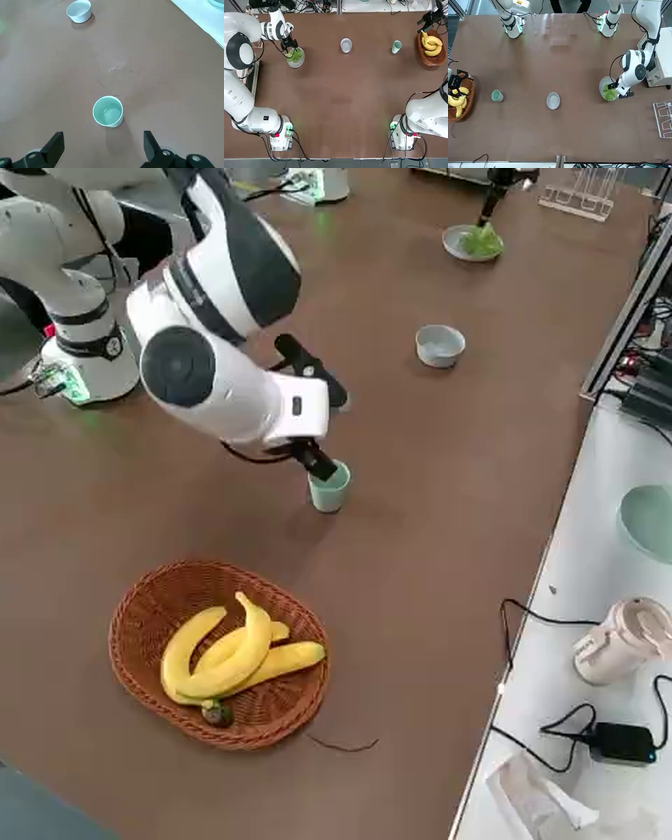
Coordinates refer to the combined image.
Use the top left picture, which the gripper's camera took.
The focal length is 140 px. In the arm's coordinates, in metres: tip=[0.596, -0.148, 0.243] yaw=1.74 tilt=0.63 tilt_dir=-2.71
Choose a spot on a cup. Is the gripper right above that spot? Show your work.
Cup: pixel (108, 110)
Going straight down, the gripper lands at: (126, 145)
Gap right in the image ≈ -0.050 m
Gap up in the image ≈ 0.099 m
Image right, in the arm's axes = (cos(yaw), sin(yaw)) = (cos(1.74), sin(1.74)) = (-0.168, 0.986)
Image up, in the arm's axes = (-sin(yaw), cos(yaw)) = (-0.986, -0.168)
Move = gap right * image right + gap up * image up = -0.050 * (-0.168, 0.986) + 0.099 * (-0.986, -0.168) = (-0.089, -0.066) m
New position = tip + move = (0.596, -0.148) + (-0.089, -0.066) = (0.507, -0.214) m
Length of the move = sqrt((-0.089)^2 + (-0.066)^2) = 0.111 m
Lined up (within 0.02 m)? 0.111 >= 0.02, so no
